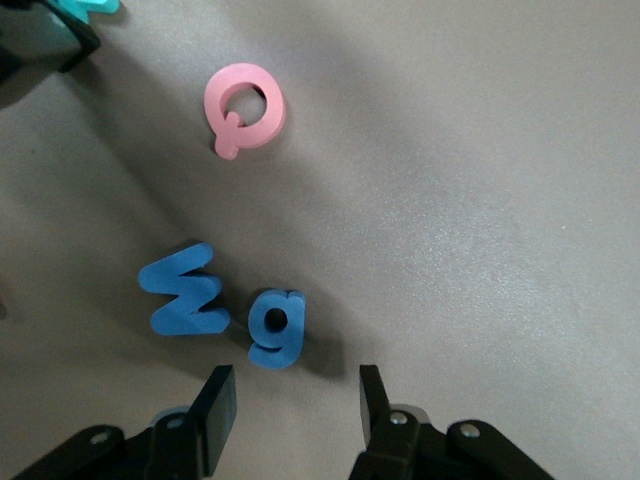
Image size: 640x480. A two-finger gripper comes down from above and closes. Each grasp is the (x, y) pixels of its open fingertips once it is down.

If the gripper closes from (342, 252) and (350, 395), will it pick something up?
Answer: No

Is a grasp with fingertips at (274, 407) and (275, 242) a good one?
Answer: Yes

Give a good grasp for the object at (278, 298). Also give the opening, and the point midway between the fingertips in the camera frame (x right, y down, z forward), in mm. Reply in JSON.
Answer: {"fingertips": [[273, 253], [278, 397]], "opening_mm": 65, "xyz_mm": [-20, 37, 170]}

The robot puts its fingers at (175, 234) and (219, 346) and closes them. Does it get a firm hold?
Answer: Yes

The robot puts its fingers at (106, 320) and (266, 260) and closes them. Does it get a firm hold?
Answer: Yes

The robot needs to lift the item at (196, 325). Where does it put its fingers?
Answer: [[126, 305], [247, 278]]

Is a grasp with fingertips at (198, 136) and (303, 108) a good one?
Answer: Yes

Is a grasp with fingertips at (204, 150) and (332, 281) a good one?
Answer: No

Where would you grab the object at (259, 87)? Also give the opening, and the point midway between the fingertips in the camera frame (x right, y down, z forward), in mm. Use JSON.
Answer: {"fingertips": [[223, 18], [265, 206]], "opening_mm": 79, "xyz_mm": [-32, -53, 162]}

